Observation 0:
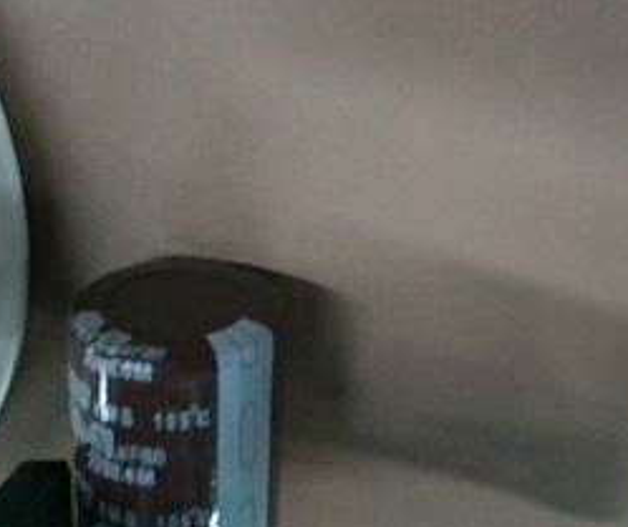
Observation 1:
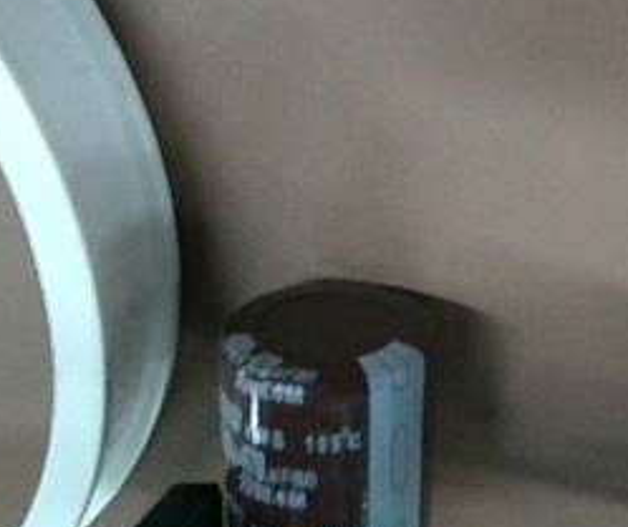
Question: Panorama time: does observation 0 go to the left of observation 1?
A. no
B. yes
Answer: A

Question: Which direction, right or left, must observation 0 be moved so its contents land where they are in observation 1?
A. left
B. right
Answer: B

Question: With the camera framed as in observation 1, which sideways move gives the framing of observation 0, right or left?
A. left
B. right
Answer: B

